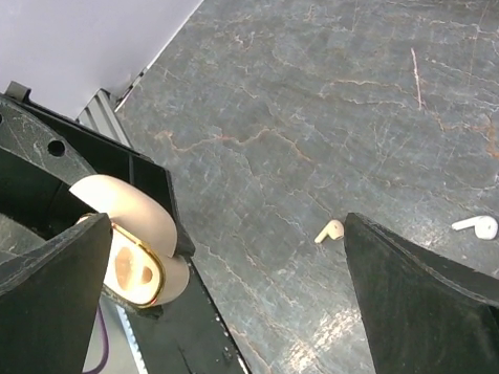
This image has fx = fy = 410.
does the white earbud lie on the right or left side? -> right
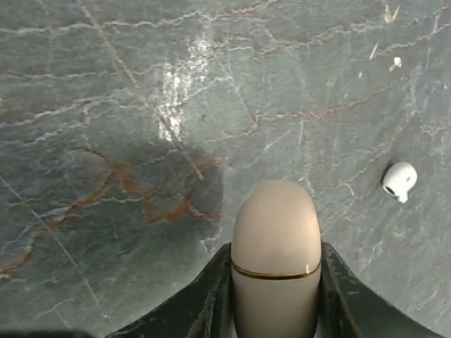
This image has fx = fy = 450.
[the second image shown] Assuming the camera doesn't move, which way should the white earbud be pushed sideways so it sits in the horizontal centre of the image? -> left
